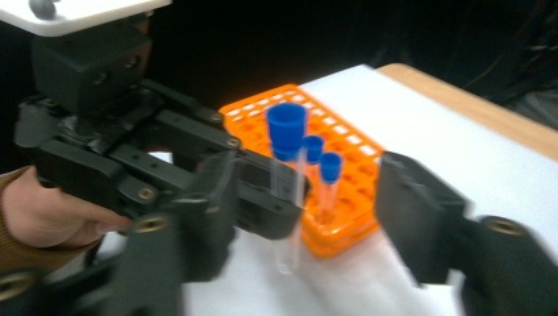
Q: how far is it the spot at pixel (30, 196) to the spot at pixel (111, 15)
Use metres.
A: Just about 0.104 m.
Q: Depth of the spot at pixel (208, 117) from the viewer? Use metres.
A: I'd say 0.167 m.
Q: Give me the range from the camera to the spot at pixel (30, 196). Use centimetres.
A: That's 15.0 cm.
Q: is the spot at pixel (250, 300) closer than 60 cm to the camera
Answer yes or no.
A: Yes.
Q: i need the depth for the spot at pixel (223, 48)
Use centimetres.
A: Depth: 103.0 cm.
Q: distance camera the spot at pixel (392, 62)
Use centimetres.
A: I'd estimate 150.1 cm.
